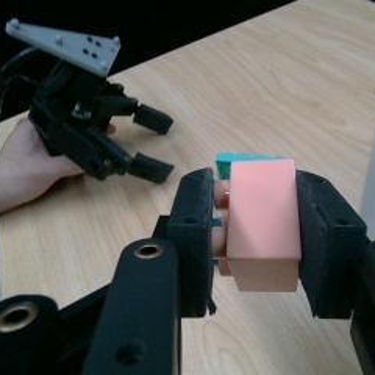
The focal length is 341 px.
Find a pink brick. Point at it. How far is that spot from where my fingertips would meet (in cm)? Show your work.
Where the fingertips would meet: pixel (250, 207), depth ≈ 11.2 cm
Pink brick: pixel (261, 224), depth ≈ 9.7 cm
Ahead = object depth - fingertip depth = 9.7 - 11.2 = -1.5 cm
Right of the fingertips ≈ 0.2 cm
Down from the fingertips ≈ 0.4 cm
Straight-line distance = √(ahead² + right² + down²) = √((-1.5)² + 0.2² + 0.4²) = 1.6 cm
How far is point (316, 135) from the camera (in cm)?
35.4
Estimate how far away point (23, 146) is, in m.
0.318
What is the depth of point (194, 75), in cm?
46.9
